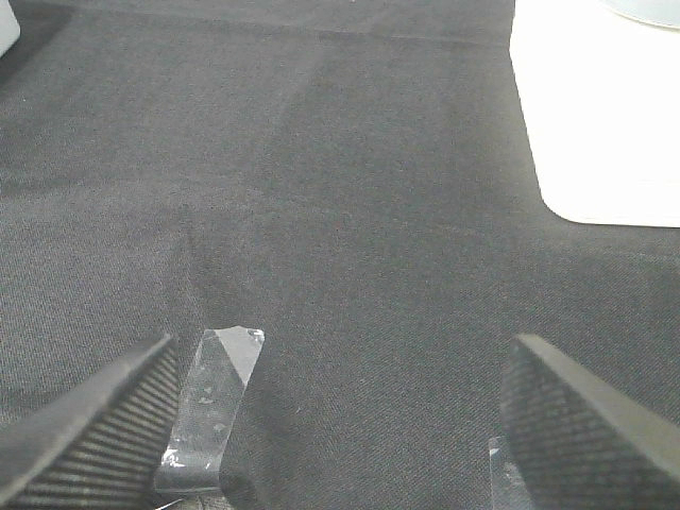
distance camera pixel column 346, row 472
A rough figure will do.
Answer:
31 cm
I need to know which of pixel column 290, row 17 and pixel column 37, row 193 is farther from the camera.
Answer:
pixel column 290, row 17
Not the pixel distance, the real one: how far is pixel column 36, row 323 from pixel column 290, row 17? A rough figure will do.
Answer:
46 cm
